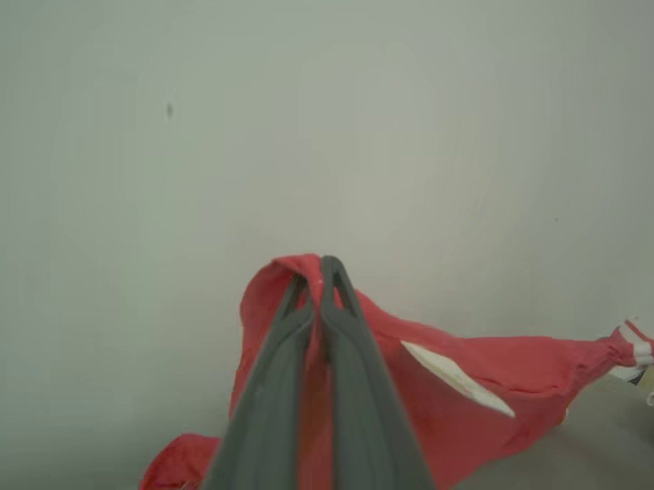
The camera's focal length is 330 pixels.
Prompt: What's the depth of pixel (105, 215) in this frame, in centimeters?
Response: 26.7 centimeters

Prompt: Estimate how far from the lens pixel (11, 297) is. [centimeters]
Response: 25.1 centimeters

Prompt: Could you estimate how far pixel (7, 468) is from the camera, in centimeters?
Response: 28.3 centimeters

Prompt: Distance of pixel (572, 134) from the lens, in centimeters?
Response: 50.7 centimeters

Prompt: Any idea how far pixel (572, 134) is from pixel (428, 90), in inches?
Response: 11.5 inches

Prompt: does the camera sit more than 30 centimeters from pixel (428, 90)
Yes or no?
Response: yes

